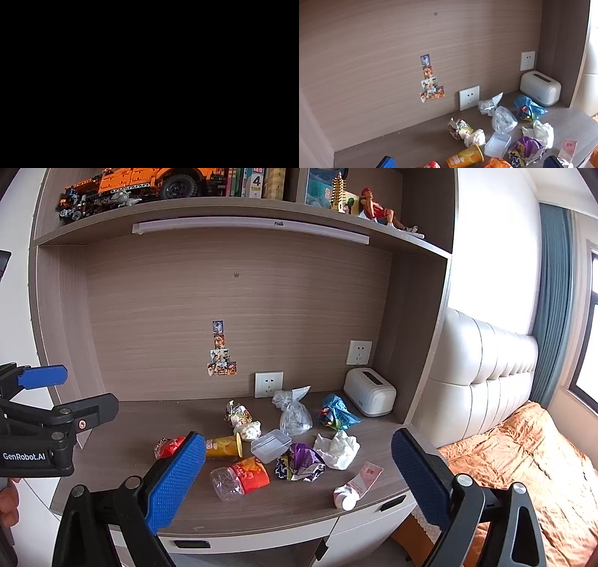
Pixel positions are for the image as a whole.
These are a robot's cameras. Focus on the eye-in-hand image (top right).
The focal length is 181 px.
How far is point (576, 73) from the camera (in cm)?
60.8
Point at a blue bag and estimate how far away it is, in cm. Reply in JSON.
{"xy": [528, 109], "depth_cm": 58.5}
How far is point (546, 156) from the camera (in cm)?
48.7
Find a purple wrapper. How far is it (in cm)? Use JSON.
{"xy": [525, 151], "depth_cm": 45.2}
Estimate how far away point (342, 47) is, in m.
0.375
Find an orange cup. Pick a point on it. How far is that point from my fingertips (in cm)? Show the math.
Where the fingertips would meet: at (466, 157), depth ≈ 13.1 cm
Orange cup: at (464, 158), depth ≈ 44.4 cm
Forward = object depth − fingertip depth = 44.4 − 13.1 = 31.3 cm
Right of the fingertips ≈ -0.7 cm
Down from the fingertips ≈ 8.8 cm
Straight-line distance = √(forward² + right² + down²) = √(31.3² + (-0.7)² + 8.8²) = 32.5 cm
